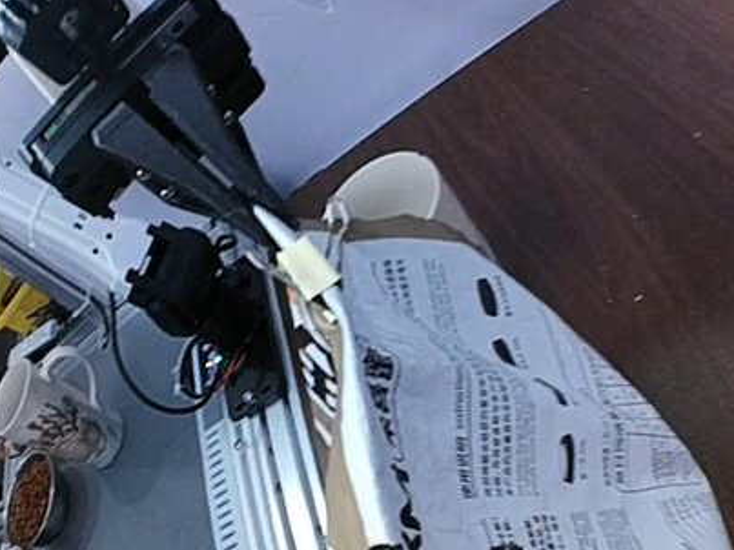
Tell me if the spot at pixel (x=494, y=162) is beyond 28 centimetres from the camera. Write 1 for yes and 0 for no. 1
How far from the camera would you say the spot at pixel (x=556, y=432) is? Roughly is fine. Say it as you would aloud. twenty centimetres
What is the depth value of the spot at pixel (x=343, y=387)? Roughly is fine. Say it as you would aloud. sixteen centimetres
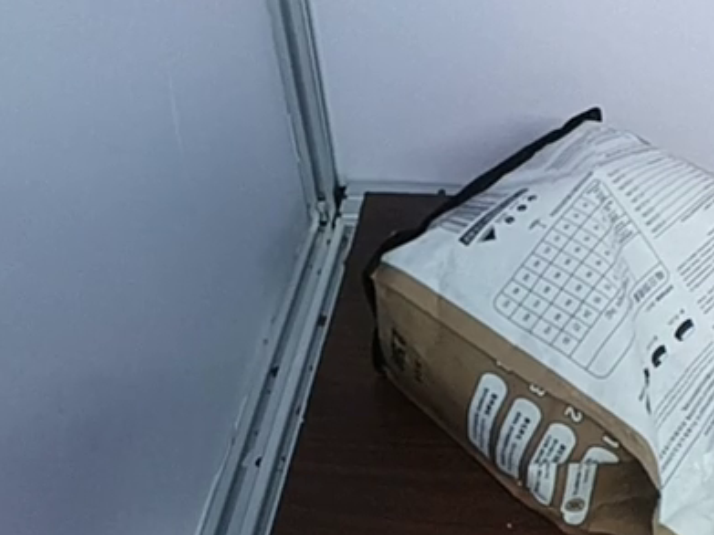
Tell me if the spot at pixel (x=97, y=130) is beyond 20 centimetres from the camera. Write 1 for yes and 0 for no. 1
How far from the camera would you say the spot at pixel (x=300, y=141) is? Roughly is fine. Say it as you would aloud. fifty-eight centimetres
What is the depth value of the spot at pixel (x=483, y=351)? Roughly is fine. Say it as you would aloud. thirty-two centimetres
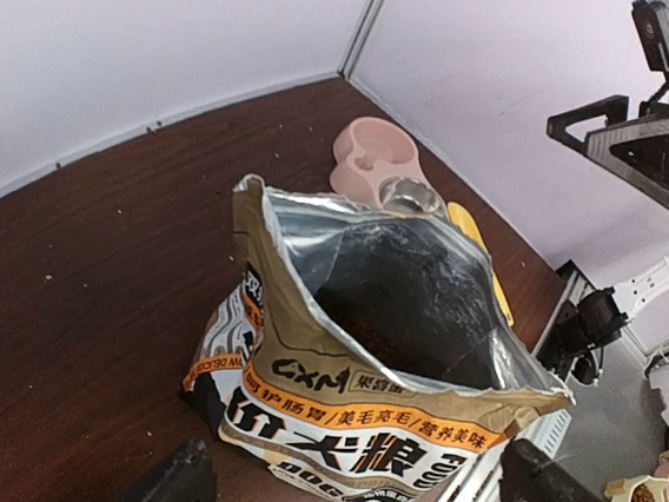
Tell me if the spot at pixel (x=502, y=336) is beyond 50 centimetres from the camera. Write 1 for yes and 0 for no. 0
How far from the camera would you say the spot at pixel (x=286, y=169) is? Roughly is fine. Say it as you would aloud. sixty-five centimetres
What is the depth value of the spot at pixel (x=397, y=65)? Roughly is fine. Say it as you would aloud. eighty-four centimetres
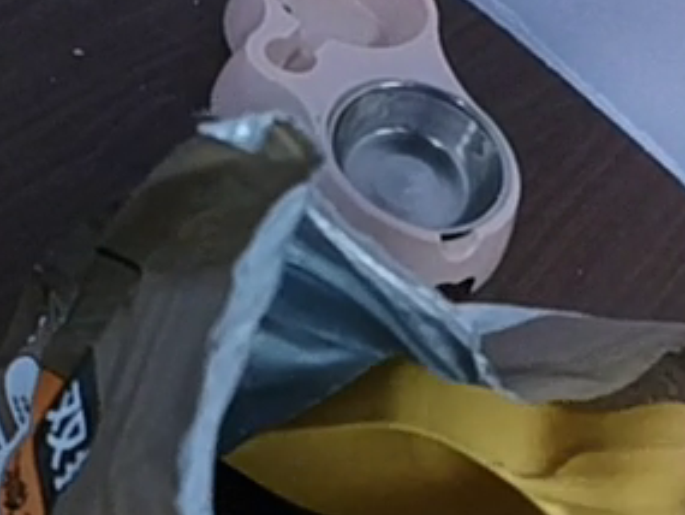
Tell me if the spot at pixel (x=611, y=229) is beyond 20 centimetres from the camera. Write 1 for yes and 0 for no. 1
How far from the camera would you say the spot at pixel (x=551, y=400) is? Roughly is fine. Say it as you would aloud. seventeen centimetres
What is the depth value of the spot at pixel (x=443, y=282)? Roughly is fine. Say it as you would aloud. forty-eight centimetres
